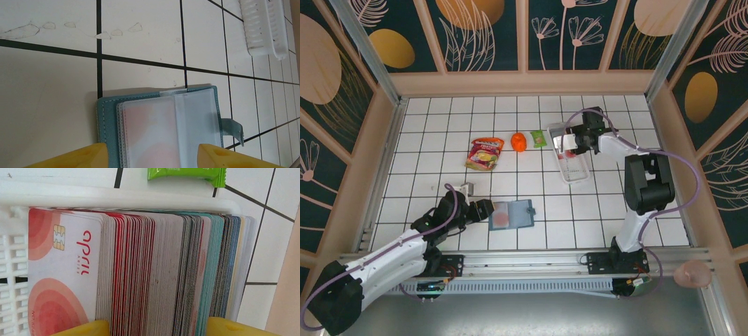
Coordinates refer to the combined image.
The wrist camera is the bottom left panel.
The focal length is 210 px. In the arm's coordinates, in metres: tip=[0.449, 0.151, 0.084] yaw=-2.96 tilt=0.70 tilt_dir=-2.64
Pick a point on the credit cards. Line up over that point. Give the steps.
Credit cards: at (141, 287)
Going straight down, the gripper lands at: (143, 319)
Offset right in the picture ≈ 0.000 m
Offset up in the picture ≈ 0.017 m
Picture right, in the arm's axes = (cos(yaw), sin(yaw)) = (cos(-2.96), sin(-2.96)) = (-0.984, -0.181)
Picture up, in the arm's axes = (-sin(yaw), cos(yaw)) = (0.181, -0.984)
Move = offset right × picture right + offset up × picture up = 0.000 × (-0.984, -0.181) + 0.017 × (0.181, -0.984) = (0.003, -0.017) m
Goal = tip + move = (0.449, 0.151) + (0.003, -0.017) = (0.452, 0.134) m
Distance to move = √(0.003² + (-0.017)²) = 0.017 m
Already lined up (within 0.02 m)? 0.017 < 0.02, so yes
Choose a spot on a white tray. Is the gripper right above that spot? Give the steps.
White tray: at (2, 255)
Going straight down, the gripper lands at: (143, 319)
Offset right in the picture ≈ -0.047 m
Offset up in the picture ≈ 0.030 m
Picture right, in the arm's axes = (cos(yaw), sin(yaw)) = (cos(-2.96), sin(-2.96)) = (-0.984, -0.181)
Picture up, in the arm's axes = (-sin(yaw), cos(yaw)) = (0.181, -0.984)
Move = offset right × picture right + offset up × picture up = -0.047 × (-0.984, -0.181) + 0.030 × (0.181, -0.984) = (0.052, -0.021) m
Goal = tip + move = (0.449, 0.151) + (0.052, -0.021) = (0.501, 0.130) m
Distance to move = √(0.052² + (-0.021)²) = 0.056 m
Lined up (within 0.02 m)? 0.056 ≥ 0.02, so no
